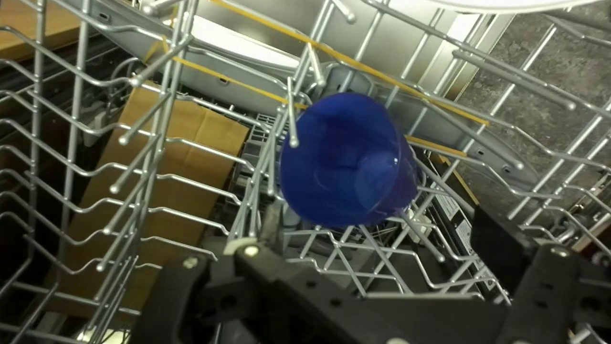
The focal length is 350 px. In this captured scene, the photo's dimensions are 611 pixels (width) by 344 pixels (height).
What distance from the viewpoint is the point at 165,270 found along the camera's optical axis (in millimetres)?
105

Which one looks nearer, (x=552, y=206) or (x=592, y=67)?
(x=552, y=206)

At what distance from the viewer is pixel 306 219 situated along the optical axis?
0.196 metres

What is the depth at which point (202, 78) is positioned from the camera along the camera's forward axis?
25.4cm

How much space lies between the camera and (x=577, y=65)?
0.872 metres

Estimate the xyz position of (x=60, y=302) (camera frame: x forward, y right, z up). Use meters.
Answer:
(0.317, -0.223, -0.118)

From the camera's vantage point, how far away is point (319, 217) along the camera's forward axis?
0.199 meters

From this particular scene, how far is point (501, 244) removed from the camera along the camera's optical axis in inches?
5.26

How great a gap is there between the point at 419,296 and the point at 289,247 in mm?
228

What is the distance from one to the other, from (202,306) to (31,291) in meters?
0.309

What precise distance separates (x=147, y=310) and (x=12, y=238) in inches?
11.89

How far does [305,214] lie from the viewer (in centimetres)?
19.7

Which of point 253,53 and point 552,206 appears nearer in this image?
point 253,53

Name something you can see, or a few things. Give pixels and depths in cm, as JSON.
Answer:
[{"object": "cup", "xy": [348, 162], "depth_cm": 22.0}]

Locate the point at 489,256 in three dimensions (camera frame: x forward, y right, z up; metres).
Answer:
(0.142, 0.074, -0.034)

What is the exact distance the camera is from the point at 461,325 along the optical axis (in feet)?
0.282

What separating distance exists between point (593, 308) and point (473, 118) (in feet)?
0.574

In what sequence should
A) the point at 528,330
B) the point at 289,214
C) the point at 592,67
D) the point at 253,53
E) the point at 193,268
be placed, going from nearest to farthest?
the point at 528,330, the point at 193,268, the point at 253,53, the point at 289,214, the point at 592,67
